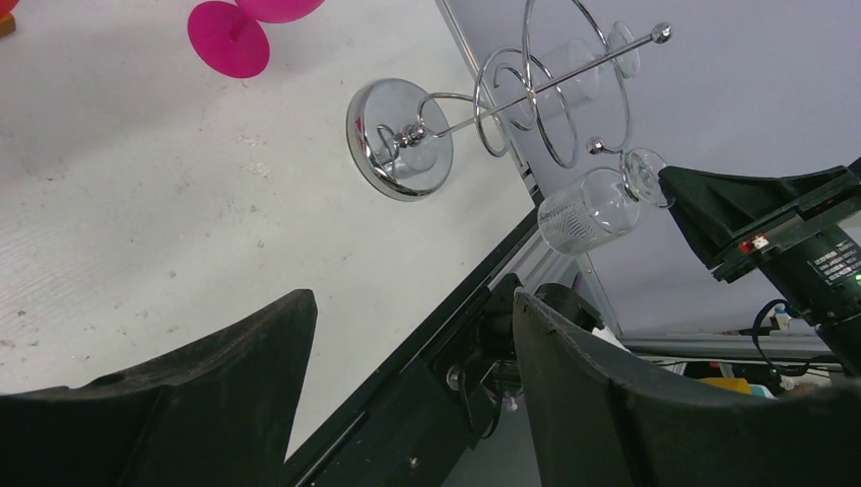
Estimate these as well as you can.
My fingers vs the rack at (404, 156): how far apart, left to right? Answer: Left by 2.6 centimeters
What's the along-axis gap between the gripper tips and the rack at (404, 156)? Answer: 32.5 centimeters
